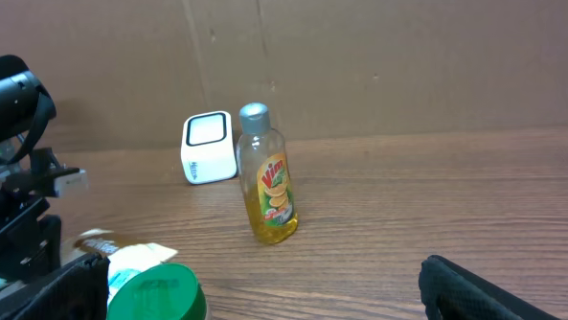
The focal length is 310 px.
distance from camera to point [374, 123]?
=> ~59.3 centimetres
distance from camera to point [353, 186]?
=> ~45.9 centimetres
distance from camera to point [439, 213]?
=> ~38.2 centimetres
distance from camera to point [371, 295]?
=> ~29.2 centimetres
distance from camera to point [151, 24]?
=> ~59.3 centimetres
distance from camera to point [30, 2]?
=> ~62.5 centimetres
